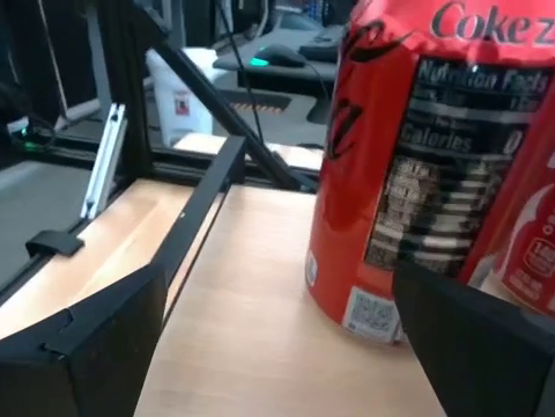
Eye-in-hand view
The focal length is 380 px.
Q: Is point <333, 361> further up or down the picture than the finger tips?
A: Point <333, 361> is further down in the picture.
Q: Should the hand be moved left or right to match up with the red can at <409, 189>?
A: Pretty sure it's right.
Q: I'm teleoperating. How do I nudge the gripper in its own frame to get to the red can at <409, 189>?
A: You'd move 3.5 cm to the right, 2.4 cm up and 0.6 cm forward.
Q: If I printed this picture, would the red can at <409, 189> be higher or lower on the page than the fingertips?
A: The red can at <409, 189> is higher in the picture.
